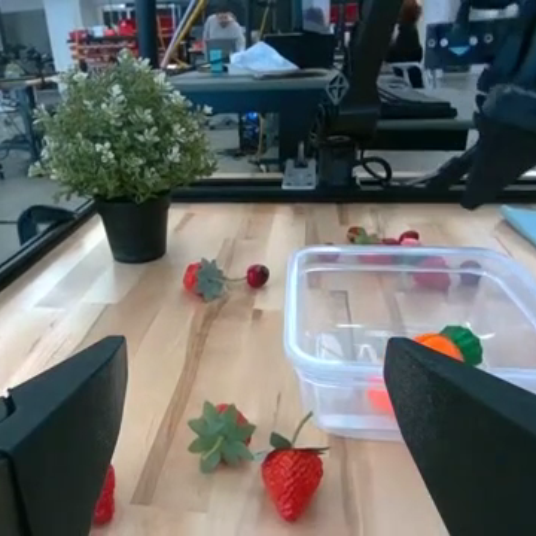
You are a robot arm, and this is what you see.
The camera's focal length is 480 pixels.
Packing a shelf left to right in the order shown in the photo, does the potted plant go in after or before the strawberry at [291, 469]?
Before.

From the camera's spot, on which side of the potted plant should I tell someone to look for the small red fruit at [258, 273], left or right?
Right.

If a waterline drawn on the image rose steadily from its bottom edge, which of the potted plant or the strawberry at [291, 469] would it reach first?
The strawberry.

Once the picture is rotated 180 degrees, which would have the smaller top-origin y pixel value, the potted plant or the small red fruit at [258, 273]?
The small red fruit.

